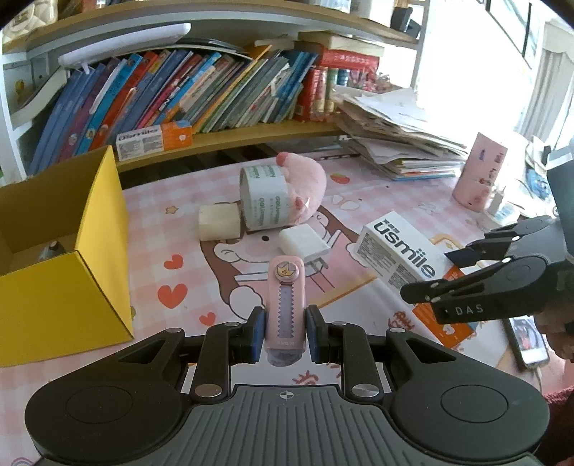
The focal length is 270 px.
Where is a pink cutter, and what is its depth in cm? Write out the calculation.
Position in the image: (286, 298)
Edges: (284, 366), (287, 255)
Apparent size = sqrt((287 - 284)**2 + (366 - 255)**2) = 111 px
Actual size ~ 6.0 cm
Distance = focal length * actual size / apparent size = 270 * 6.0 / 111 = 14.6 cm
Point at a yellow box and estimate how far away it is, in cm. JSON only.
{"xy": [104, 229], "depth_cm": 21.1}
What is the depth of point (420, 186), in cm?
51.2
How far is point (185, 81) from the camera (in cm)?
41.0
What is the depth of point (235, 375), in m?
0.209
